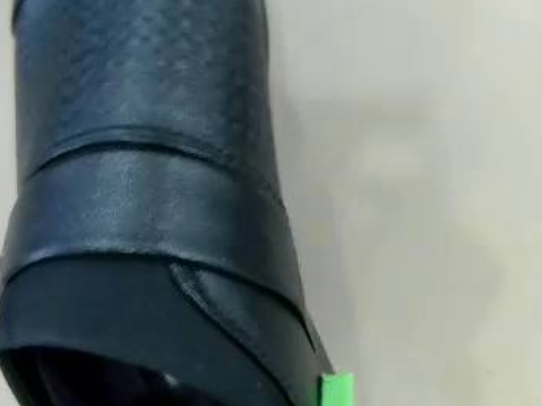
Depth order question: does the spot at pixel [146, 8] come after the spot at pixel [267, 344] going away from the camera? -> Yes
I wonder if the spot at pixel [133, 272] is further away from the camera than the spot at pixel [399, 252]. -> No
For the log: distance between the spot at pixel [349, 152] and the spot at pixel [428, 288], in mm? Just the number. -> 74
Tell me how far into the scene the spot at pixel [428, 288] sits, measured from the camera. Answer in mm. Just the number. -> 258
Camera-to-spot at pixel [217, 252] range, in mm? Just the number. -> 113
